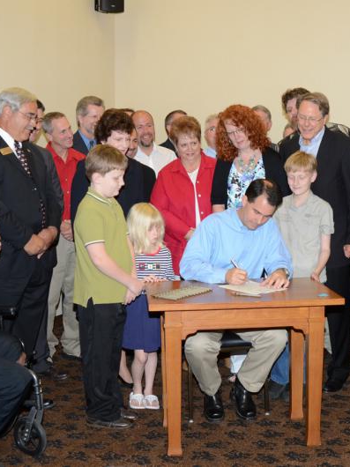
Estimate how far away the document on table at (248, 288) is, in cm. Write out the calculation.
Endpoints: (220, 285), (283, 290)
Physical span ≈ 35.0 cm
Apparent span = sqrt((283 - 220)^2 + (290 - 285)^2) = 63 px
Focal length ≈ 720 px
Distance = focal length * physical span / apparent span = 720 * 35.0 / 63 = 400.0 cm
